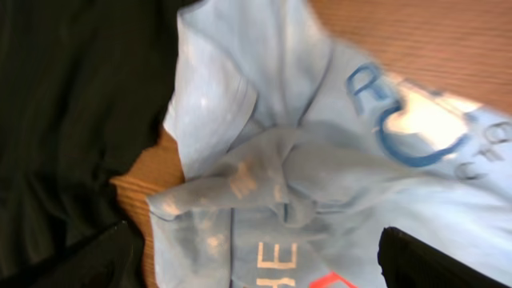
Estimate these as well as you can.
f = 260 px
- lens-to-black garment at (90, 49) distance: 0.21m.
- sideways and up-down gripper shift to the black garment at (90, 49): Left: 0.14m, up: 0.05m.
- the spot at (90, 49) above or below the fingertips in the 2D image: Above.
